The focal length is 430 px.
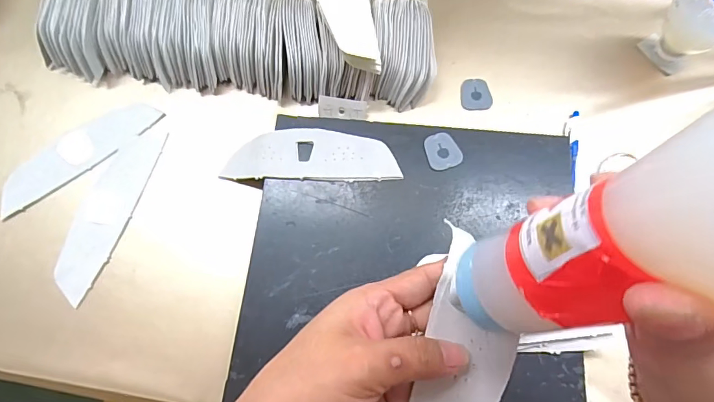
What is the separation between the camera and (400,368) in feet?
0.655

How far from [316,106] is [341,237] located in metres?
0.159

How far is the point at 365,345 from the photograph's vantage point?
0.202m

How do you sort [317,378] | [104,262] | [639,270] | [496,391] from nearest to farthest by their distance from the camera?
[639,270]
[317,378]
[496,391]
[104,262]

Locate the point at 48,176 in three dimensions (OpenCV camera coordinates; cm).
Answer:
(-32.7, -2.6, 45.6)

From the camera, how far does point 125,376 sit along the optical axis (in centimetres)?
39.5

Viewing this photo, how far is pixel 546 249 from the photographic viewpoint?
14.1 centimetres

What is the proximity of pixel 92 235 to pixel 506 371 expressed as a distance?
16.13 inches

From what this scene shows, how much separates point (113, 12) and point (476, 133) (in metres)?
0.413

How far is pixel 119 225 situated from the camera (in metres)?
0.445

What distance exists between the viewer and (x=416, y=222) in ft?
1.346

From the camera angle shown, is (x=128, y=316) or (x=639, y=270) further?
(x=128, y=316)

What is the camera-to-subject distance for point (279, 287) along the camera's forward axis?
1.300ft

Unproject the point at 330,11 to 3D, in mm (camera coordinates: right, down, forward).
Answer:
(-27, -196, 446)

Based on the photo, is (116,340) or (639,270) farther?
(116,340)

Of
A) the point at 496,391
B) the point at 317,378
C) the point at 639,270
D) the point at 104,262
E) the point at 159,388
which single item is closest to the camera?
the point at 639,270

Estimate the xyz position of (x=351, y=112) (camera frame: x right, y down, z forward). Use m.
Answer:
(-0.006, -0.096, 0.470)

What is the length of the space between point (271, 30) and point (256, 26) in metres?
0.017

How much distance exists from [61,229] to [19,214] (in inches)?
2.18

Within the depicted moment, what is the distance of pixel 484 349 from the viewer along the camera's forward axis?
0.232 metres

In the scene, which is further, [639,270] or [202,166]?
[202,166]

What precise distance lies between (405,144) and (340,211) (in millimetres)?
95

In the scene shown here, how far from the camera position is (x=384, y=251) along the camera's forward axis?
402 millimetres
